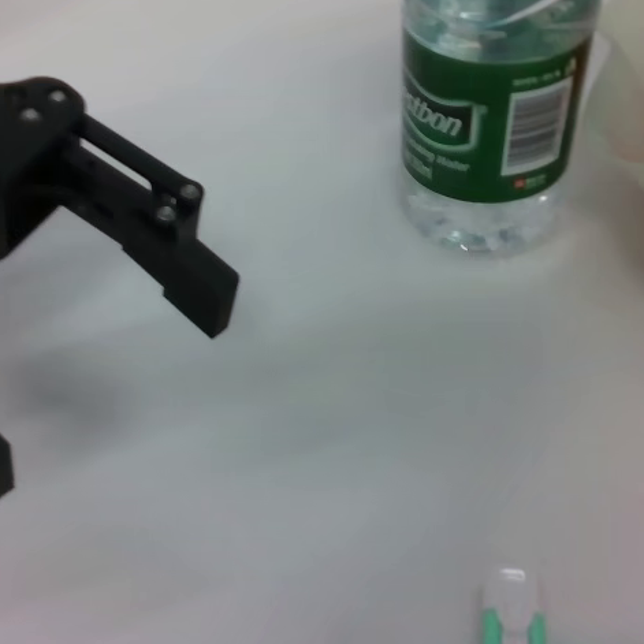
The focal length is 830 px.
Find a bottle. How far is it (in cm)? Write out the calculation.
Position in the image: (497, 56)
Edges: (404, 120), (576, 120)
Size in the image = 576 - 404 = 172 px
Real size: about 5.4 cm
Distance from the camera = focal length * real size / size in the image = 830 * 5.4 / 172 = 26.1 cm
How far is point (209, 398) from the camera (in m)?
0.271
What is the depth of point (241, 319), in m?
0.292
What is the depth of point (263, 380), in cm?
27.4
